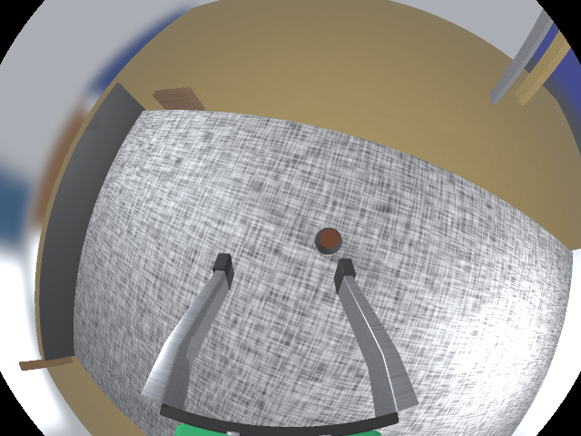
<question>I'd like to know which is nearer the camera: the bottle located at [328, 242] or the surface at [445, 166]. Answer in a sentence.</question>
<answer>Of the surface at [445, 166] and the bottle located at [328, 242], the one nearer the lens is the bottle located at [328, 242].</answer>
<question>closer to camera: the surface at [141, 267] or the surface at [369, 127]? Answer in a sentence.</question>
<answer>Looking at the surface at [141, 267] and the surface at [369, 127], the camera sits closer to the surface at [141, 267].</answer>
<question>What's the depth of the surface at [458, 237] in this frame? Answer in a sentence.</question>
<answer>The camera is separated from the surface at [458, 237] by 0.360 metres.</answer>
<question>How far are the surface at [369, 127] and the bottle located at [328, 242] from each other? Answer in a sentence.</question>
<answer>A straight line from the surface at [369, 127] to the bottle located at [328, 242] would be 1.173 metres long.</answer>
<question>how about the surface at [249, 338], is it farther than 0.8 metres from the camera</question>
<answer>no</answer>
